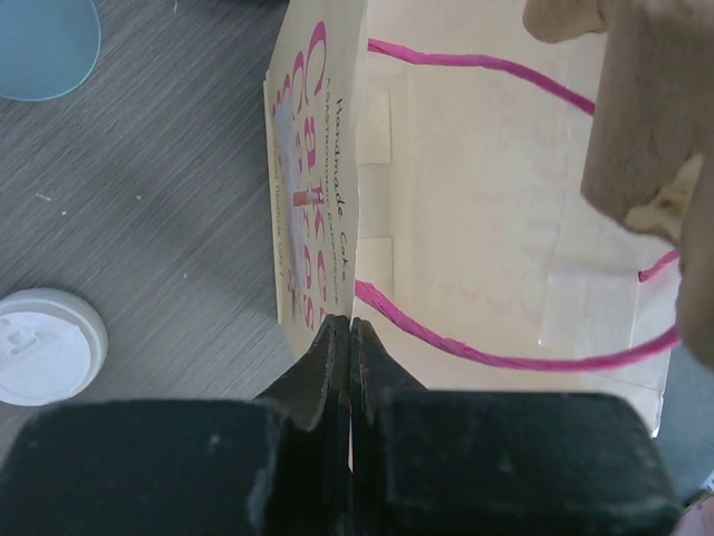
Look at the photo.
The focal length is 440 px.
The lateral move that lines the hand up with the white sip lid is 8.8 in left.
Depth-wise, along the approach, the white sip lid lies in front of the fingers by 3.5 in.
